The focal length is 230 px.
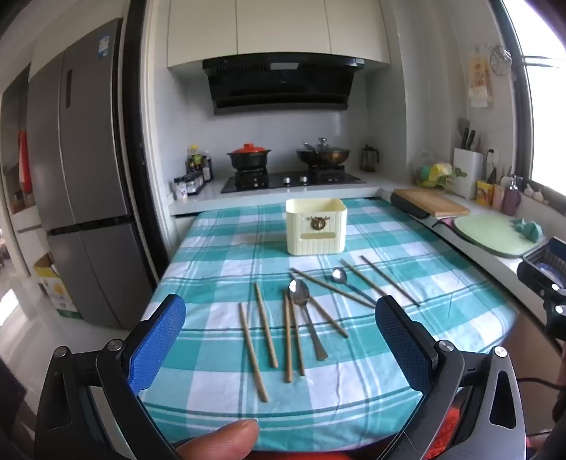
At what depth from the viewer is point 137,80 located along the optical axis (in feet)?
2.122

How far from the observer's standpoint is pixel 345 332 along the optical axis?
35.9 cm

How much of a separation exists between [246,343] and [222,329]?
0.059 m

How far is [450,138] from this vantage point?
2.903 feet

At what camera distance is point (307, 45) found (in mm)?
898

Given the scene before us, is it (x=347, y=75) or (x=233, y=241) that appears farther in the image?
(x=347, y=75)

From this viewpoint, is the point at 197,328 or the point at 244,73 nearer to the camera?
the point at 197,328

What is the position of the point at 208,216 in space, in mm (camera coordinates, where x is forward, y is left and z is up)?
(936, 316, 57)

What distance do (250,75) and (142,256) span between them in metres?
1.150

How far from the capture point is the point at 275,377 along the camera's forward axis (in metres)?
0.285

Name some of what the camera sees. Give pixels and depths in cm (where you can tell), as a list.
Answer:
- fridge [78,172]
- cream utensil holder [315,225]: 57.9 cm
- larger spoon [307,312]: 41.7 cm
- smaller spoon [349,282]: 49.3 cm
- checked tablecloth [215,253]: 64.4 cm

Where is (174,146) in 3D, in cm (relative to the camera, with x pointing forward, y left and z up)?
(106.8, 58.2, 45.4)

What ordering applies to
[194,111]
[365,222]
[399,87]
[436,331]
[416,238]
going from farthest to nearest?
1. [194,111]
2. [399,87]
3. [365,222]
4. [416,238]
5. [436,331]

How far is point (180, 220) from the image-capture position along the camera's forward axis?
39.25 inches

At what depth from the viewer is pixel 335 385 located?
0.265 metres

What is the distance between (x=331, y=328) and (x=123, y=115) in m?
1.065

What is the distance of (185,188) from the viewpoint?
1.005 meters

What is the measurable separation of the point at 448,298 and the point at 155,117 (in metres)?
1.188
